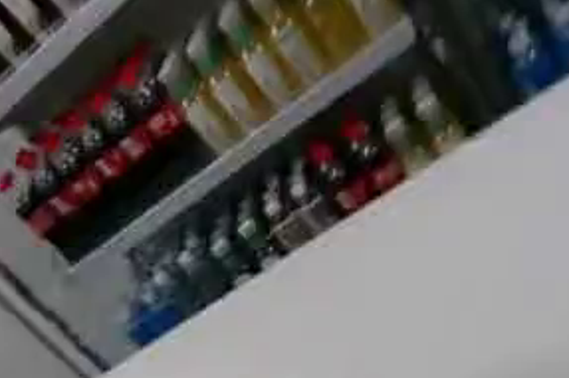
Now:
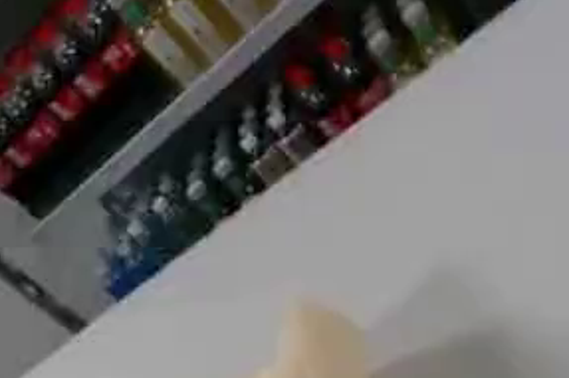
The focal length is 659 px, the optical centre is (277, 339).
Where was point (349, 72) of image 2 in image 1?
[368, 151]
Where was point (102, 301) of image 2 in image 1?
[123, 345]
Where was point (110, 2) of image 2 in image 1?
[160, 78]
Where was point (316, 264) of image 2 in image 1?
[358, 295]
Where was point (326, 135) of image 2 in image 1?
[342, 208]
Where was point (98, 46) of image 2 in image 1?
[146, 113]
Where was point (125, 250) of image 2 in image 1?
[150, 298]
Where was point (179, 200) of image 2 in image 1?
[203, 256]
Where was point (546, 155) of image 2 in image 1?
[538, 221]
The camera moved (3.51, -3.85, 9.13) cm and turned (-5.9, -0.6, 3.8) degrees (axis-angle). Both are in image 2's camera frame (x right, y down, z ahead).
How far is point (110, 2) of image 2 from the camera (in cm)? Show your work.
Same point in image 1: (160, 78)
Lens distortion: small
Without the rotation = (160, 78) rotated by (5.9, 0.6, -3.8) degrees = (142, 5)
Disparity in x = 142 - 110 = 32 px
Pixels from centre = 142 - 277 = -135 px
Depth = (focal length * move right - pixels from centre * move ahead) / disparity = (659 * 3.51 - (-135) * 9.13) / 32 = (2313.09 - (-1232.55)) / 32 = 3545.64 / 32 = 110.8 cm
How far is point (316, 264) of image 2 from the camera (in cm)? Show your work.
Same point in image 1: (358, 295)
Lens distortion: small
Without the rotation = (358, 295) rotated by (5.9, 0.6, -3.8) degrees = (361, 220)
Disparity in x = 361 - 316 = 45 px
Pixels from centre = 361 - 277 = 84 px
Depth = (focal length * move right - pixels from centre * move ahead) / disparity = (659 * 3.51 - 84 * 9.13) / 45 = (2313.09 - 766.92) / 45 = 1546.17 / 45 = 34.4 cm
